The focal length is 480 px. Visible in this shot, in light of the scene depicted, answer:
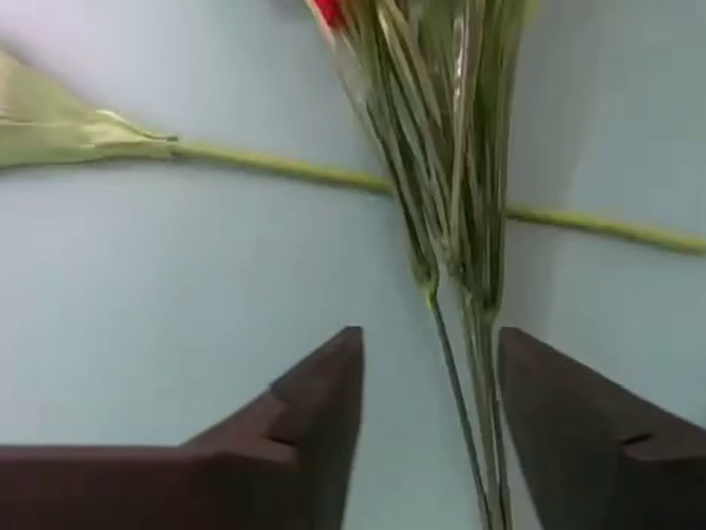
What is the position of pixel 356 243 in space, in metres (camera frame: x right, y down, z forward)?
(0.002, -0.007, 0.155)

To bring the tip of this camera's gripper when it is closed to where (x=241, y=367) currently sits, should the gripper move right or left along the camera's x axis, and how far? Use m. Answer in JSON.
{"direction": "left", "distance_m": 0.054}

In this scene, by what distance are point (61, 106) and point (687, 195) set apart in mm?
212

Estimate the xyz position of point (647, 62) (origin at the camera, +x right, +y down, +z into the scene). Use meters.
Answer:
(0.099, -0.068, 0.151)

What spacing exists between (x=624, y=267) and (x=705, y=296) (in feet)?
0.087

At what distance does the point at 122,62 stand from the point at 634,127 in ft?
0.580

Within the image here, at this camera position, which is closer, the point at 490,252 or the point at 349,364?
the point at 349,364

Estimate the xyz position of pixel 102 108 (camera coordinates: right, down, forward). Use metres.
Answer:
(-0.087, -0.054, 0.173)

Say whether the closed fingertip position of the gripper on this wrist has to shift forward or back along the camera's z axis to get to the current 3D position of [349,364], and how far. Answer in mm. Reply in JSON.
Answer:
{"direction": "back", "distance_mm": 24}

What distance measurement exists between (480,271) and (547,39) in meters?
0.086

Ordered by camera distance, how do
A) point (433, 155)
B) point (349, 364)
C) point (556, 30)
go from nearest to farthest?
point (349, 364) → point (433, 155) → point (556, 30)

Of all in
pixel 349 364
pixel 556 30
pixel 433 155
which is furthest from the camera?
pixel 556 30

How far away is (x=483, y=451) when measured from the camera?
0.465ft

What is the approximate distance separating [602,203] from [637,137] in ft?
0.084

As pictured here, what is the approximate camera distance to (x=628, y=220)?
14.5 cm

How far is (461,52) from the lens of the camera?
136mm

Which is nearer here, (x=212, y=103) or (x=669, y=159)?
(x=669, y=159)

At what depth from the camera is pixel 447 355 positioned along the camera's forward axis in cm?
14.7

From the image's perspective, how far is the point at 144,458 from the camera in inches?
1.42

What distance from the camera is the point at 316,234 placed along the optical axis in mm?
158

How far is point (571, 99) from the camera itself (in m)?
0.153

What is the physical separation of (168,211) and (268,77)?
0.057 m

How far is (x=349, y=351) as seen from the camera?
0.089 metres

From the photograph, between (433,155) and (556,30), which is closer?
(433,155)

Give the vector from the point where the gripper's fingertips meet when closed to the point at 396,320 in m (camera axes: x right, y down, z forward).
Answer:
(-0.005, -0.003, 0.043)

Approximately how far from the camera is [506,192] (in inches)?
5.96

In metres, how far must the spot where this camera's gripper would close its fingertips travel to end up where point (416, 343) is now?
0.041
